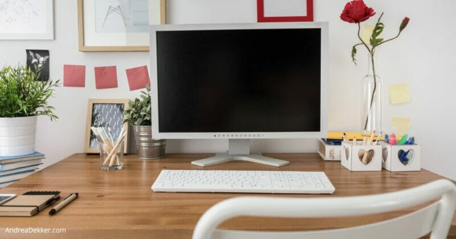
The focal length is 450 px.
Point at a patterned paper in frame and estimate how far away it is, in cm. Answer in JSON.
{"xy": [106, 120], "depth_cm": 144.7}
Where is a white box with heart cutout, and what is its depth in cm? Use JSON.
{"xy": [401, 157], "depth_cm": 121.7}
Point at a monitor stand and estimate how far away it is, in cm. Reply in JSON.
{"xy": [239, 155], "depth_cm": 136.7}
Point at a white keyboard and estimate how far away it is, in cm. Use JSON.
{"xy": [242, 182], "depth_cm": 107.9}
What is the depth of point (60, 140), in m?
1.487
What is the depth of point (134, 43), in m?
1.441
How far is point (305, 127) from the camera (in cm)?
129.2
